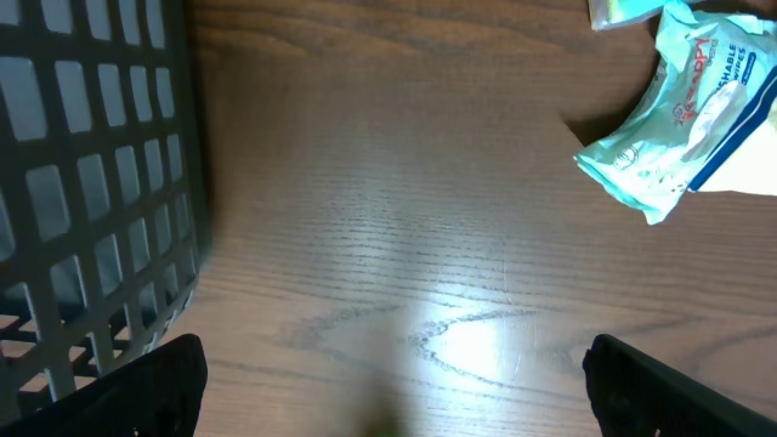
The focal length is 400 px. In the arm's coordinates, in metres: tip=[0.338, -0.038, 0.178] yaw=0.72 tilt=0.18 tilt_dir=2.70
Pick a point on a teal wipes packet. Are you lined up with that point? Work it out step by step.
Teal wipes packet: at (716, 47)
Where the gripper would land: (410, 189)
Gap right in the image ≈ 0.154 m
Gap up in the image ≈ 0.087 m
Image right, in the arm's axes = (cos(yaw), sin(yaw)) = (cos(0.72), sin(0.72)) = (0.752, 0.659)
Image up, in the arm's axes = (-sin(yaw), cos(yaw)) = (-0.659, 0.752)
Move = gap right * image right + gap up * image up = 0.154 * (0.752, 0.659) + 0.087 * (-0.659, 0.752) = (0.058, 0.167) m
New position = tip + move = (0.338, -0.038) + (0.058, 0.167) = (0.396, 0.129) m
Length of the move = sqrt(0.058^2 + 0.167^2) = 0.177 m
Lined up (within 0.02 m)? 0.177 >= 0.02, so no
